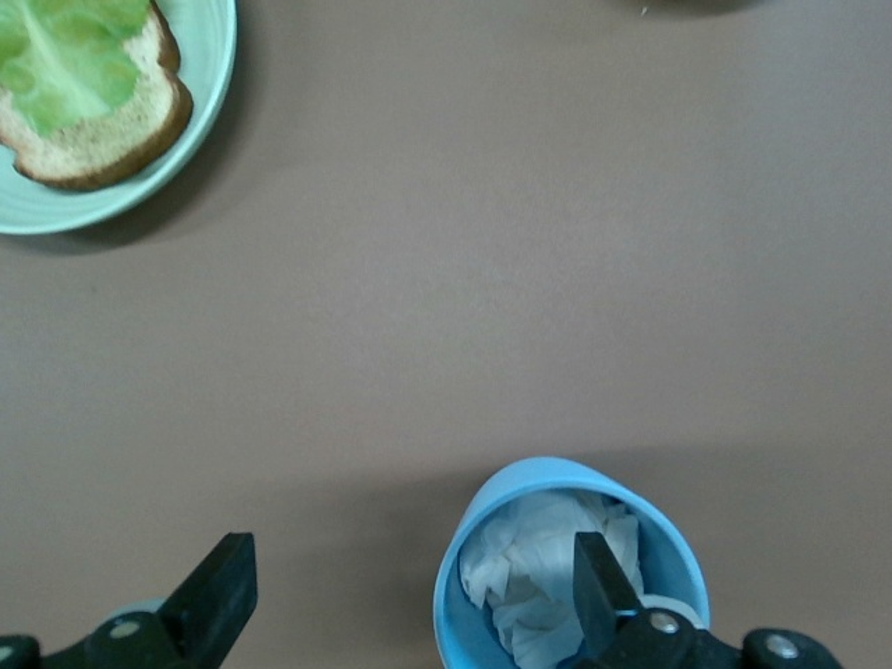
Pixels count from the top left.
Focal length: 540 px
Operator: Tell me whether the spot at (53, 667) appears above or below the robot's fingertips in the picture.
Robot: below
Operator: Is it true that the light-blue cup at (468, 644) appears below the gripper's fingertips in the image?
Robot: yep
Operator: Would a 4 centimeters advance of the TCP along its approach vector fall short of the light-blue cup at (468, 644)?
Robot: nope
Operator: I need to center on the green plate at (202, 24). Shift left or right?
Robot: left
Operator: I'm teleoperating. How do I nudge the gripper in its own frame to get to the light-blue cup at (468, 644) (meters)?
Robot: right by 0.017 meters, down by 0.045 meters, forward by 0.018 meters
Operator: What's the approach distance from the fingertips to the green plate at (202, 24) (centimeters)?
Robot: 13.0 centimeters
